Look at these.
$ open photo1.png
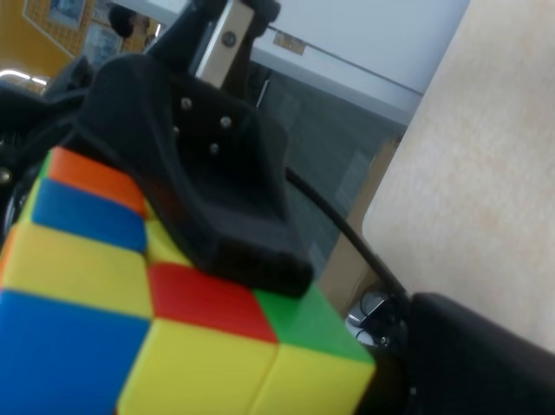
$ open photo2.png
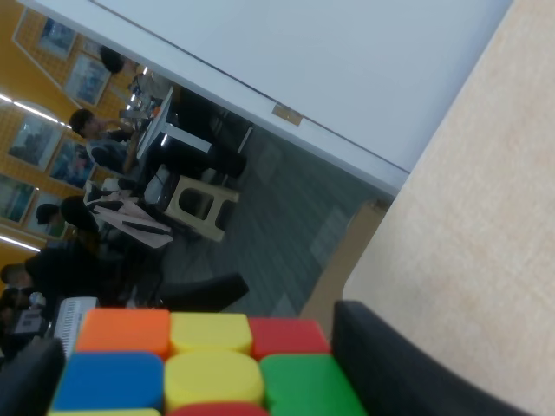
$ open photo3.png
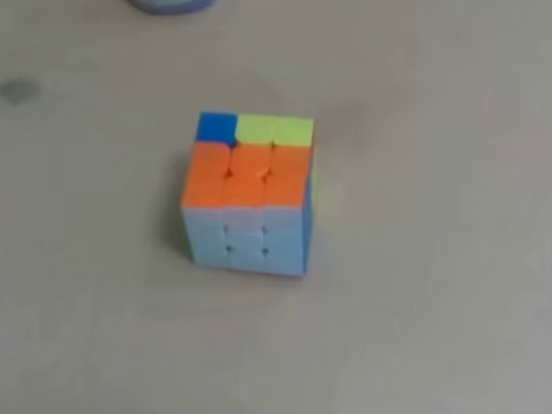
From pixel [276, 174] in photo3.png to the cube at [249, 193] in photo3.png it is 1.6 cm.
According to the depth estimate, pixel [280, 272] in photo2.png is 238.5 cm from the camera.
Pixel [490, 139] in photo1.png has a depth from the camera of 54.2 cm.
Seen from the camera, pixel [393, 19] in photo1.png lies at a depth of 66.2 cm.
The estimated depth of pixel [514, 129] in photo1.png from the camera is 51.6 cm.
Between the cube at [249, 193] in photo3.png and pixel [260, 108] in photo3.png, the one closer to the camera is the cube at [249, 193] in photo3.png.
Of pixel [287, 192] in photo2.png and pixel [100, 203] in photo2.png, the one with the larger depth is pixel [100, 203] in photo2.png.
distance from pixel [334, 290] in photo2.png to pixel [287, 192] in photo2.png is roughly 127.5 cm
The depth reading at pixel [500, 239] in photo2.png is 53.5 cm.
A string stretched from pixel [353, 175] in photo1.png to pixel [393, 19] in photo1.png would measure 147.5 cm.
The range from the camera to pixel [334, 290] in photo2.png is 145.3 cm.
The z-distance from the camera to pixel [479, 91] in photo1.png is 57.9 cm.
